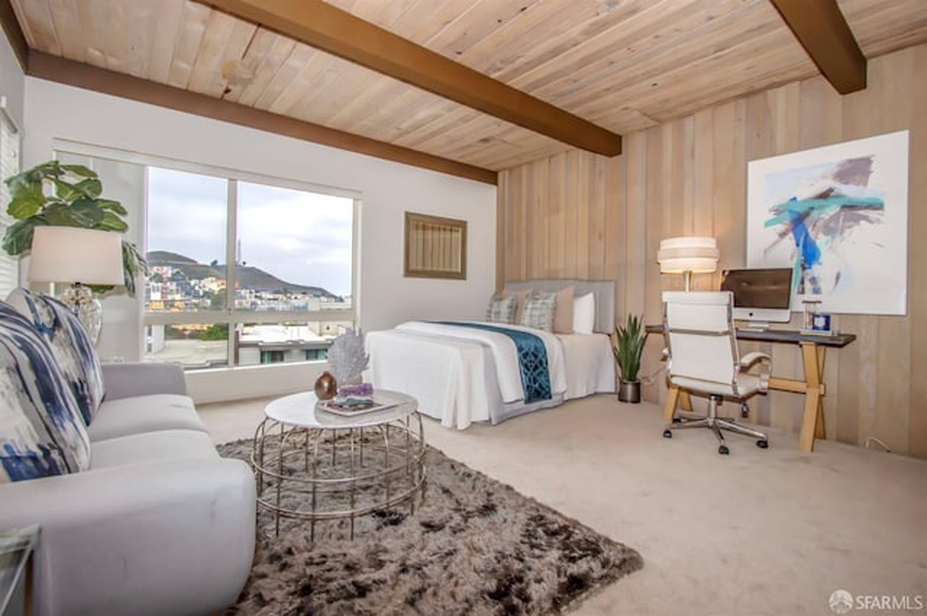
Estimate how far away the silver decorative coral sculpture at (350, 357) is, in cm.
219.1
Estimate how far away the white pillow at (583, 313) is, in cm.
448.0
